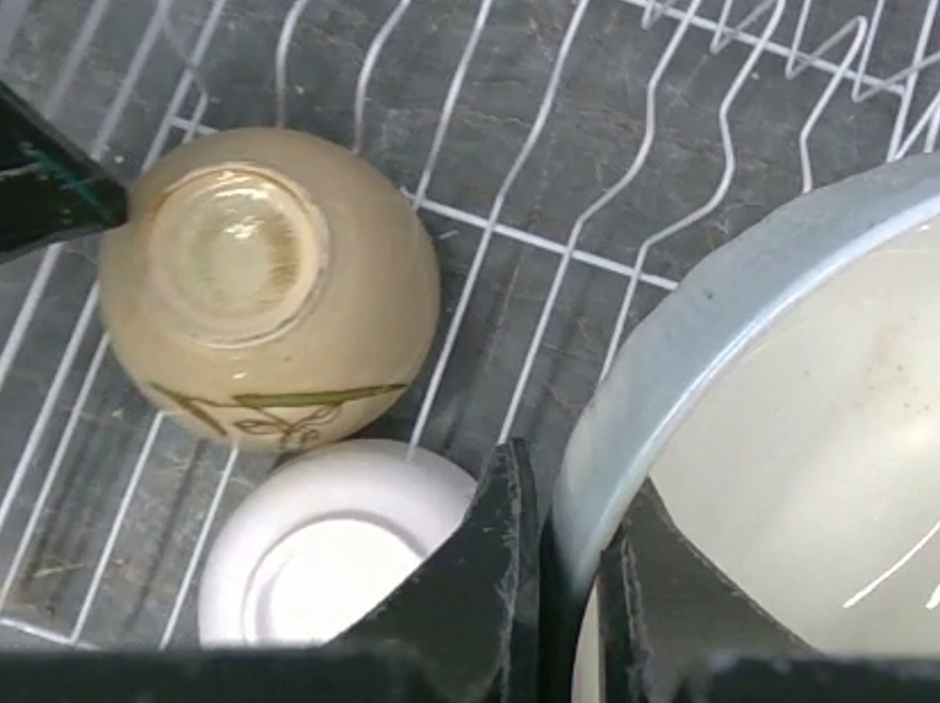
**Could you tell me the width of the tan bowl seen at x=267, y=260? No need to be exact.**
~10 centimetres

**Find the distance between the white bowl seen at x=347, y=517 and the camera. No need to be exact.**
~31 centimetres

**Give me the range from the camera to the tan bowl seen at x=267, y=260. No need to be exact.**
~30 centimetres

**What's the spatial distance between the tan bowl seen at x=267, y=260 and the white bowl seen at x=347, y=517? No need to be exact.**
~8 centimetres

